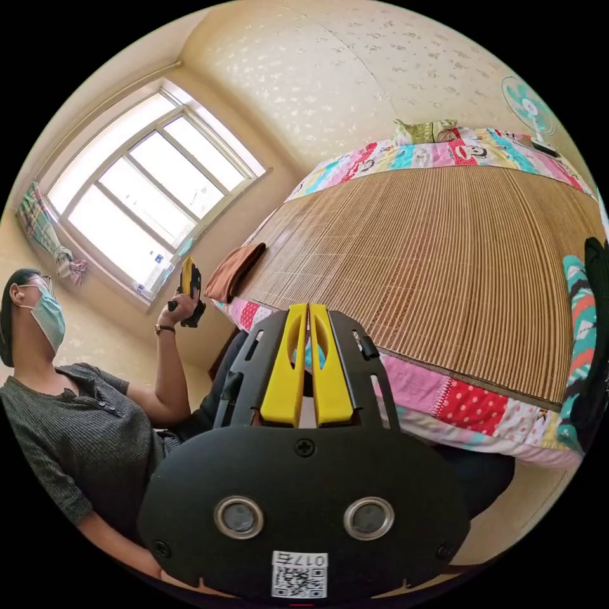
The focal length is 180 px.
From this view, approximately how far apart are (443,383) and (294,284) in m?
0.450

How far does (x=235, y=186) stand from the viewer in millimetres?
1483

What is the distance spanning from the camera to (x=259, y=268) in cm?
78.2

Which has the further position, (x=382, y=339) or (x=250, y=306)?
(x=250, y=306)

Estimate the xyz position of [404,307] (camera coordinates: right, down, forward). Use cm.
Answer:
(18.4, -0.8, 29.9)

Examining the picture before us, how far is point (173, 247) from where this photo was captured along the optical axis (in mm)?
1292

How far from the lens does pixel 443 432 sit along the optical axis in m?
0.171

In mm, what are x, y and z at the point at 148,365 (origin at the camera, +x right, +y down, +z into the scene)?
(-1219, 422, 1027)

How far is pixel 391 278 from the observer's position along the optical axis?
34.9 centimetres

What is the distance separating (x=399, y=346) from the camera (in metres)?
0.269

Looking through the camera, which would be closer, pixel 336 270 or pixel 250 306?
pixel 336 270

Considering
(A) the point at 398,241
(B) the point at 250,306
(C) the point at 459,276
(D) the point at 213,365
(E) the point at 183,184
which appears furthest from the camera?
(D) the point at 213,365

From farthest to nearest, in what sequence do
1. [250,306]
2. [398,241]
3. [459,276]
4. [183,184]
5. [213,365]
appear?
[213,365], [183,184], [250,306], [398,241], [459,276]

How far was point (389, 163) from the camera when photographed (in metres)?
0.649

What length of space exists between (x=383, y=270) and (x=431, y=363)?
0.228 metres

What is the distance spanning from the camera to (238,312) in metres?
0.666

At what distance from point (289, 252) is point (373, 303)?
0.448 meters

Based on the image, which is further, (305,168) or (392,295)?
(305,168)

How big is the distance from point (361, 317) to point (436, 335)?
0.146 metres

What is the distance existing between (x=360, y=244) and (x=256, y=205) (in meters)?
1.505

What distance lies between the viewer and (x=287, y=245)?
0.729m

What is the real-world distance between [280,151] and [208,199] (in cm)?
92.1

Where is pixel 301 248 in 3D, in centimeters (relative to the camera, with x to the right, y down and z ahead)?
(-1.3, -23.1, 63.6)
